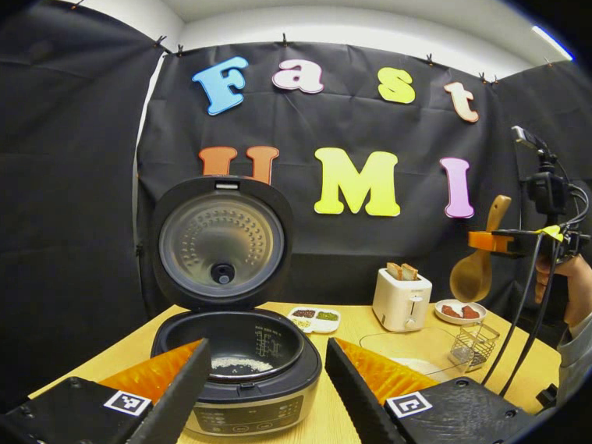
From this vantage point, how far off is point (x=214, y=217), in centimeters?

Roughly 35.7 centimeters from the viewpoint.

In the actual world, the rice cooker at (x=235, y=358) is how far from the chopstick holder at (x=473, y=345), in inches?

19.5 inches

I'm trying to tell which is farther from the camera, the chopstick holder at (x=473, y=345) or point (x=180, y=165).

Point (x=180, y=165), I'd say.

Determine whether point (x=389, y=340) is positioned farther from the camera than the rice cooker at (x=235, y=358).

yes

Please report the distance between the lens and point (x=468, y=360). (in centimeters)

It's about 34.5 centimeters away.

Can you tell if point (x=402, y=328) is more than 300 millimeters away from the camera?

yes

